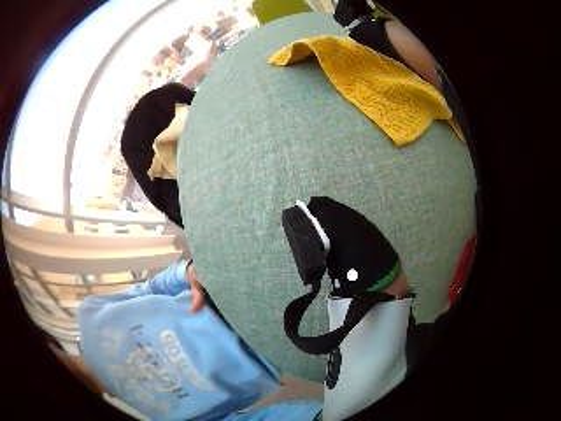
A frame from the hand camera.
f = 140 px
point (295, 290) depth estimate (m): 0.119
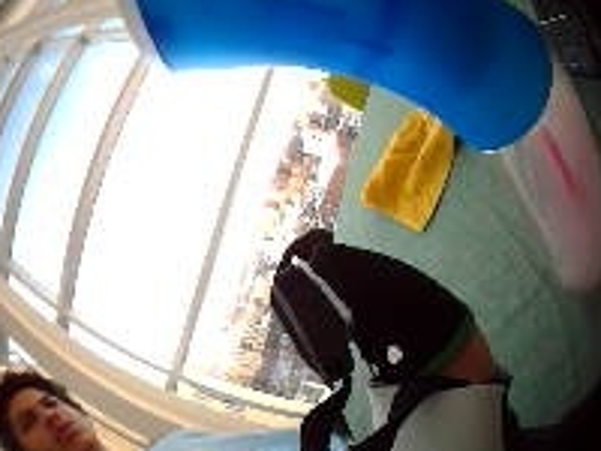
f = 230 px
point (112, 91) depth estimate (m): 1.623
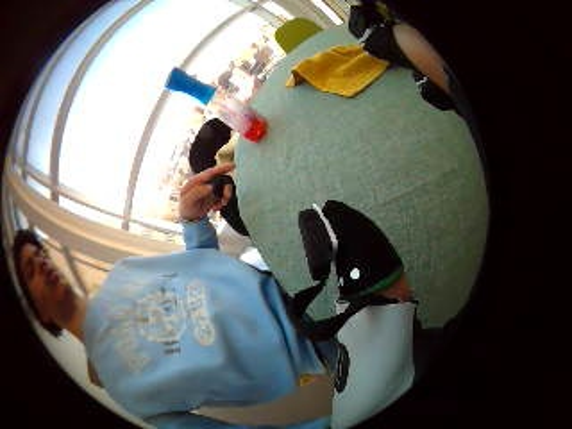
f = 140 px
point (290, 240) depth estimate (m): 0.178
